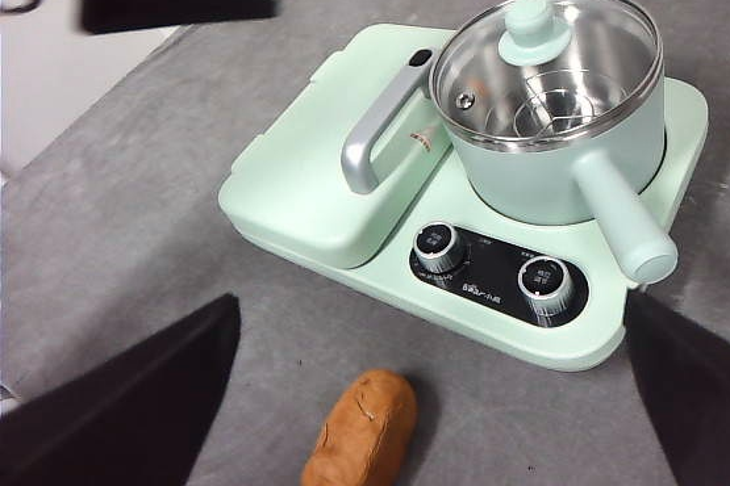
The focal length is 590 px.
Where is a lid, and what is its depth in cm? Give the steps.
Location: (547, 68)
Edges: (439, 105), (657, 32)
Apparent size = √((657 − 439)² + (105 − 32)²) = 230 px
True size ≈ 14.9 cm
Distance from the camera = focal length × true size / apparent size = 590 × 14.9 / 230 = 38.2 cm
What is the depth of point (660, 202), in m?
0.406
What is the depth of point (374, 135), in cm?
44.7
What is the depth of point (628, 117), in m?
0.359
